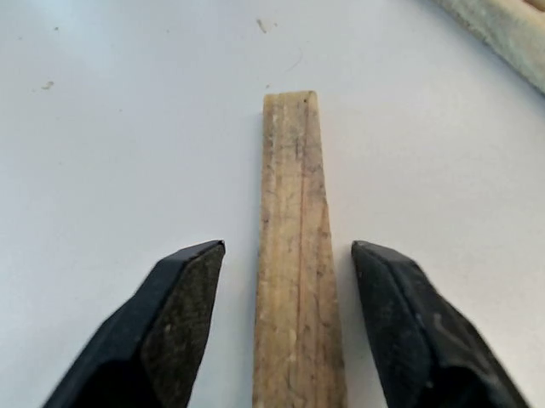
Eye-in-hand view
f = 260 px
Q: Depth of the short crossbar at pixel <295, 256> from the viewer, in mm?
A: 89 millimeters
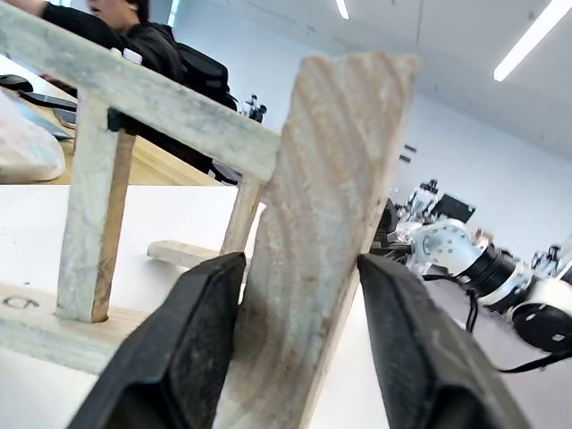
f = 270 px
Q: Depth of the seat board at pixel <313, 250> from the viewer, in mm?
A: 86 millimeters
